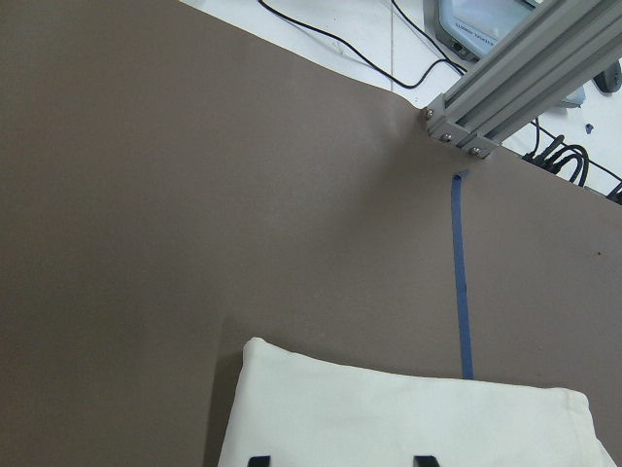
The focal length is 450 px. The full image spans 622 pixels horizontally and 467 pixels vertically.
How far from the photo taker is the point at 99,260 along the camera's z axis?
0.236 m

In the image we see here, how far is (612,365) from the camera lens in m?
0.392

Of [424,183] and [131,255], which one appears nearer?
[131,255]

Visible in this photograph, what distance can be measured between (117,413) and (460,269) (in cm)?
25.7

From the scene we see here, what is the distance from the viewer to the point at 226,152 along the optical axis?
0.979 feet

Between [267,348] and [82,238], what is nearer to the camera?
[82,238]

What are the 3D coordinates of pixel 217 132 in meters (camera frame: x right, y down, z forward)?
(-0.063, -0.069, 0.301)

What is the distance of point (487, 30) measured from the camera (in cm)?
69.3

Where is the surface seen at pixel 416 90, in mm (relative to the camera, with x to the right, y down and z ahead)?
(138, -191, 595)

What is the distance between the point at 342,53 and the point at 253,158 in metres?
0.316

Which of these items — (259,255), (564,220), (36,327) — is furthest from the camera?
(564,220)

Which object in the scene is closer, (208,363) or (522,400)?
(208,363)

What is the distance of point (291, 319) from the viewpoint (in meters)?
0.272

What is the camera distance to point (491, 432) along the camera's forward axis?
0.999ft

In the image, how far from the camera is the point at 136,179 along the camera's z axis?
0.263 metres

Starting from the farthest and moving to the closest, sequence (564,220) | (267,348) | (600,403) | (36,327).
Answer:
(564,220), (600,403), (267,348), (36,327)

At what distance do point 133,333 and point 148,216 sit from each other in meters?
0.066

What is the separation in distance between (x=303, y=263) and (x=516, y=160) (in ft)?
0.906

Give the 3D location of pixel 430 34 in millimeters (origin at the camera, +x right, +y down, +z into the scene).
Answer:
(175, -297, 666)

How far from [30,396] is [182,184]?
135 millimetres

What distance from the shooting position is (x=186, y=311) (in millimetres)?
246

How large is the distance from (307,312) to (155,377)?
3.73 inches

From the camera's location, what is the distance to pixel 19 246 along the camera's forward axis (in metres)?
0.222
